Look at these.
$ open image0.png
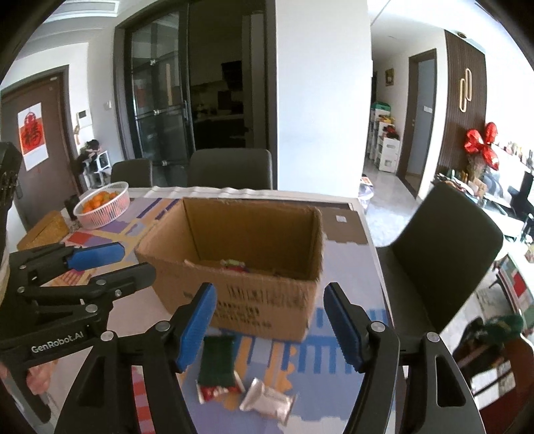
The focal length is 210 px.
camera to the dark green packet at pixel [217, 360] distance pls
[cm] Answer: approximately 23.3 cm
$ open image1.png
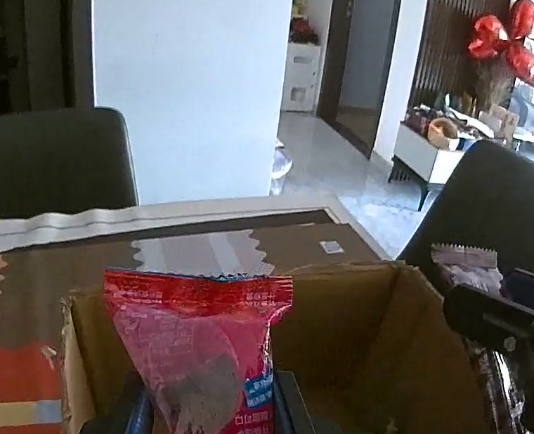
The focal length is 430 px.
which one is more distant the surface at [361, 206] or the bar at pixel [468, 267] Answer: the surface at [361, 206]
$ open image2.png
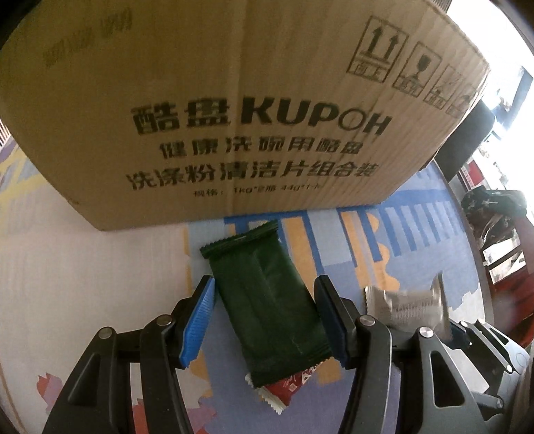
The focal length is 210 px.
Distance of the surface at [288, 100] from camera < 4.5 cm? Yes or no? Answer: no
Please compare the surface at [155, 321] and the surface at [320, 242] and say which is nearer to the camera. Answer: the surface at [155, 321]
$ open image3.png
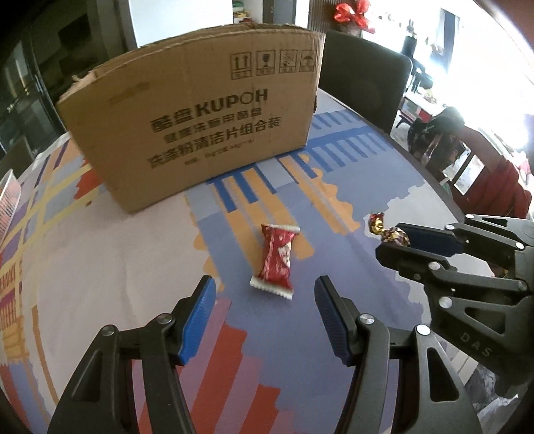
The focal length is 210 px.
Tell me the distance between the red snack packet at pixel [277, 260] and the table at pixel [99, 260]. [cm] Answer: approximately 19.0 cm
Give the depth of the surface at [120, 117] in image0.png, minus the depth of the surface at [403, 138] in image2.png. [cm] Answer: 127.3 cm
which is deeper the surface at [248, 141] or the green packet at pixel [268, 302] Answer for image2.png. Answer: the green packet at pixel [268, 302]
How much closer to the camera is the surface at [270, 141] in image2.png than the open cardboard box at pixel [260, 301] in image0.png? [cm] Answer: 13.1 cm
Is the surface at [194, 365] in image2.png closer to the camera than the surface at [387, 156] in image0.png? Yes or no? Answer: yes
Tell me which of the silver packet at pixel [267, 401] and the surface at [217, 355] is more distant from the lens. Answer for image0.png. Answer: the surface at [217, 355]
